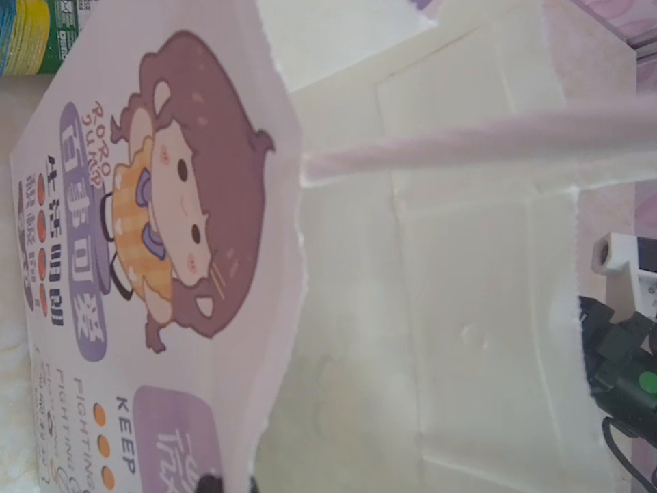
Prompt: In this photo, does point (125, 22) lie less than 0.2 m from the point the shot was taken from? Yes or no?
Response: yes

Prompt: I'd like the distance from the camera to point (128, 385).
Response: 0.129 m

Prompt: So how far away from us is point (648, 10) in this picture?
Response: 0.809 m

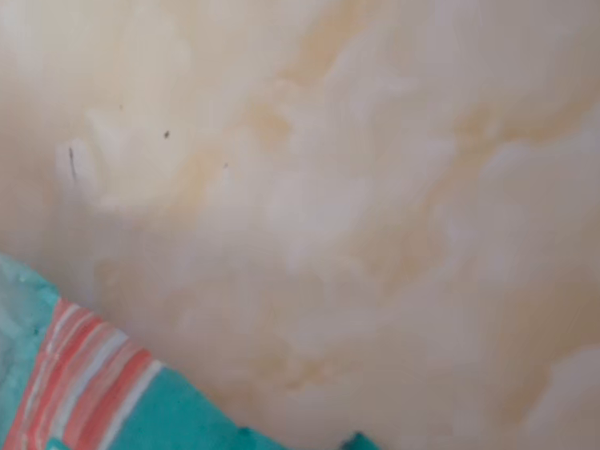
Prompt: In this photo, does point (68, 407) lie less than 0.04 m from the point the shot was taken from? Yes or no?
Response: no

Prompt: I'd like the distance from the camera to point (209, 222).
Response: 0.106 m

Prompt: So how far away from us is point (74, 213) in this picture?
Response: 0.122 m

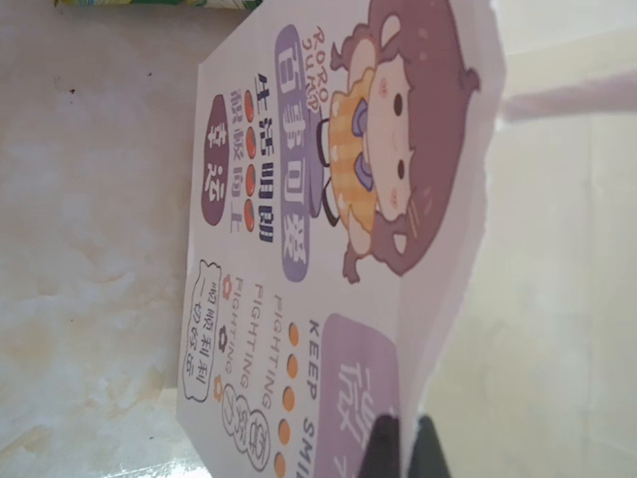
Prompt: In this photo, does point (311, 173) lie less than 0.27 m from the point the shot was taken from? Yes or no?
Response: yes

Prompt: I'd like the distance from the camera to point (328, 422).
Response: 0.128 m

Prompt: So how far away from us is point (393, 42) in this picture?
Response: 0.098 m

